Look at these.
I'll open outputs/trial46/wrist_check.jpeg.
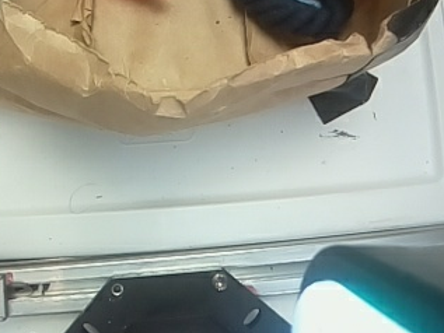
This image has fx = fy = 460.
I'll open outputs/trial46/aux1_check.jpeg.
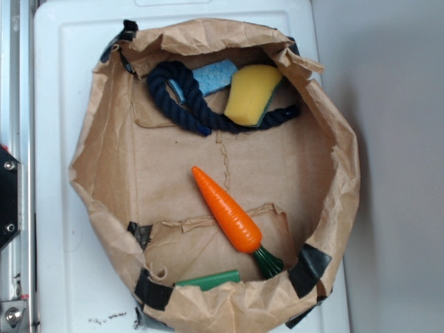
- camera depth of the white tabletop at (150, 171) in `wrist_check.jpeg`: 29 cm
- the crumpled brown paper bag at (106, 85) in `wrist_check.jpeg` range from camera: 16 cm
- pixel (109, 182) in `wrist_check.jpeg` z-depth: 29 cm
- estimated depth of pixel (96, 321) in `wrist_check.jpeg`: 27 cm
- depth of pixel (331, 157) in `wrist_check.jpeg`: 31 cm
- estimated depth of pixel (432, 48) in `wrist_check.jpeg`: 33 cm
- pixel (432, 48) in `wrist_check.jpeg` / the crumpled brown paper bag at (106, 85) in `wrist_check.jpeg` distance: 25 cm
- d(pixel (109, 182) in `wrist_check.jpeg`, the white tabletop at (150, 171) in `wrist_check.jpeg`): 3 cm
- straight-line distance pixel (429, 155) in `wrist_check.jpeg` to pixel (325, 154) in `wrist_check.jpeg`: 7 cm
